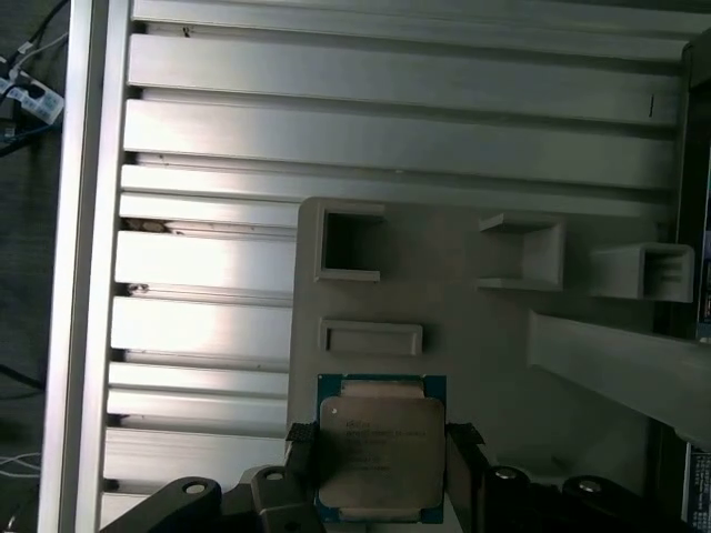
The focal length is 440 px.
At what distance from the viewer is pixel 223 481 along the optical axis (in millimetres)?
266

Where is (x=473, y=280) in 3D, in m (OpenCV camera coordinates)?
(0.070, 0.005, 0.261)

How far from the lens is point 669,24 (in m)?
0.268

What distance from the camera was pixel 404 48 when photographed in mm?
265

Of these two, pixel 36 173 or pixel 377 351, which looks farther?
pixel 36 173

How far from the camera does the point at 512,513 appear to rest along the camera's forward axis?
9.6 centimetres

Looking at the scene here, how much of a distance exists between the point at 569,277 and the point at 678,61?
150 mm

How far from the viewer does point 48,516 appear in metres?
0.260

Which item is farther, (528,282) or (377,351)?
(377,351)

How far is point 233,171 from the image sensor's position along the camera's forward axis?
265 mm

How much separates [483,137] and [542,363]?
0.138 meters

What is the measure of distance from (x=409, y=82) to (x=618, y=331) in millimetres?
180

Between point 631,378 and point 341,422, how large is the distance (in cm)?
11.2

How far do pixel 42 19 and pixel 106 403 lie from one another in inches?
48.90

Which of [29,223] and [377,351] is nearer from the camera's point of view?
[377,351]

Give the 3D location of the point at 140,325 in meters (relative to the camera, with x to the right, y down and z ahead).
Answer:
(-0.130, 0.033, 0.264)

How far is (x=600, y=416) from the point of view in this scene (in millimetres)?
263

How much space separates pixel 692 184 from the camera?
0.822 ft

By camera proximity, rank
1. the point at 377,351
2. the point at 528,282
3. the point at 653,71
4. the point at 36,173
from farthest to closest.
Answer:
the point at 36,173, the point at 653,71, the point at 377,351, the point at 528,282

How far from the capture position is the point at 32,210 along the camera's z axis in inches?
42.31

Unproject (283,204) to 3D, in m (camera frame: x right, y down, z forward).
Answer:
(-0.043, -0.040, 0.265)

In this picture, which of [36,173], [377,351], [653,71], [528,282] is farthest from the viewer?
[36,173]

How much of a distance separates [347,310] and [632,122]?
0.210 m
